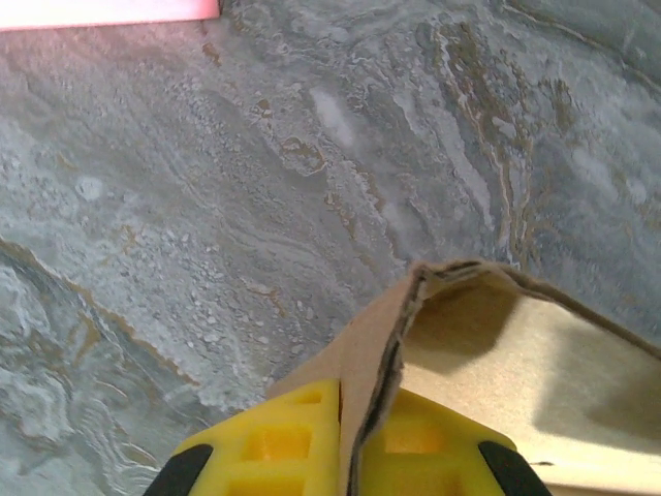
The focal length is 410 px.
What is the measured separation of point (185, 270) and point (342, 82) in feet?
0.389

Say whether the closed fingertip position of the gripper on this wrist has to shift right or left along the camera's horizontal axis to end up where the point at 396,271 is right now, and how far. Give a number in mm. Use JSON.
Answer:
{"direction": "right", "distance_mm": 29}

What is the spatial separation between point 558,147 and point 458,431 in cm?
21.4

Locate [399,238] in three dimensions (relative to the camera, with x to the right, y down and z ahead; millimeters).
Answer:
(32, -5, 202)

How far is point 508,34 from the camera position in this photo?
22.8cm

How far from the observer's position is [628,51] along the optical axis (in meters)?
0.247

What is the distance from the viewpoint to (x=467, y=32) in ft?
0.728

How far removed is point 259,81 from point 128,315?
0.401 ft

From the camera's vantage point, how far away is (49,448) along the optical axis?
0.160m

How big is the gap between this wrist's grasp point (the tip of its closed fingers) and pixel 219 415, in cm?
10.5

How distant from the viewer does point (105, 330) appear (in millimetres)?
169

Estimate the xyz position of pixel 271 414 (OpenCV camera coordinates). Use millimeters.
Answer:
(-12, 30, 72)

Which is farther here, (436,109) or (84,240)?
(436,109)

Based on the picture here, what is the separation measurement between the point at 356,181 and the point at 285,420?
0.145 metres

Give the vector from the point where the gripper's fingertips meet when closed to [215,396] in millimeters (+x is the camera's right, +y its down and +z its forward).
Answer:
(-54, 29, 83)

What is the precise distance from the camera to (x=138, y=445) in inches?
6.60

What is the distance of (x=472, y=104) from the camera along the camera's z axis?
0.717 feet

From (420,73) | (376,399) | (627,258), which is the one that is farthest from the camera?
(627,258)

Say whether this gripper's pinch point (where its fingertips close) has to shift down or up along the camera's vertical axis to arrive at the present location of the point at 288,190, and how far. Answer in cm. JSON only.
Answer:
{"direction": "up", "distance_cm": 6.2}

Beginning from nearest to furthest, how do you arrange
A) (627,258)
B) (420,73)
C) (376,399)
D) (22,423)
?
(376,399) < (22,423) < (420,73) < (627,258)

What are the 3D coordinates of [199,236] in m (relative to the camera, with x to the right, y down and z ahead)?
(-0.061, -0.006, 0.181)

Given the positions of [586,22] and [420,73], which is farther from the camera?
[586,22]

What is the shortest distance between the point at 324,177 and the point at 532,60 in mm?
143

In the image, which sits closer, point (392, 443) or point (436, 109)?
point (392, 443)

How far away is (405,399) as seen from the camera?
0.077m

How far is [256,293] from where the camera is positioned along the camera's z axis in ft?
0.604

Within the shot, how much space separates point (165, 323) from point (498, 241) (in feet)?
0.554
